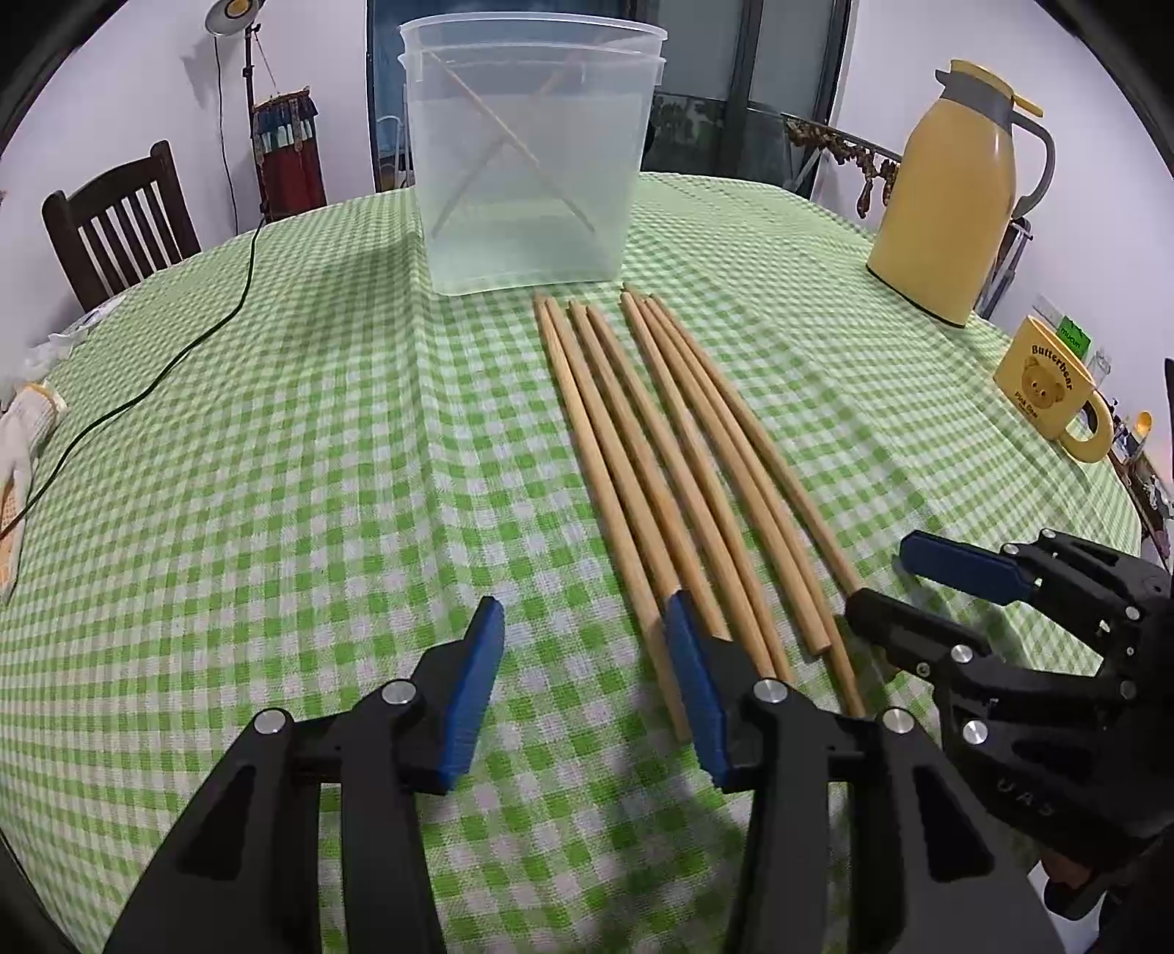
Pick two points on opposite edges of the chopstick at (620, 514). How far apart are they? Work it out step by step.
Real size ≈ 1.7 cm
Edge pixels: (601, 522), (646, 506)
Size in the image = √((646 − 601)² + (522 − 506)²) = 48 px
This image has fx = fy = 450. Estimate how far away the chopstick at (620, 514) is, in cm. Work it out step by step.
Distance from the camera = focal length × real size ÷ size in the image = 450 × 1.7 ÷ 48 = 15.9 cm
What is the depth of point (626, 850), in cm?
9.0
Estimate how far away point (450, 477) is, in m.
0.160
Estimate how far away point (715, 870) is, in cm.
8.5
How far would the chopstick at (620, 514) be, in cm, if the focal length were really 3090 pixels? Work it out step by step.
Distance from the camera = focal length × real size ÷ size in the image = 3090 × 1.7 ÷ 48 = 109.4 cm
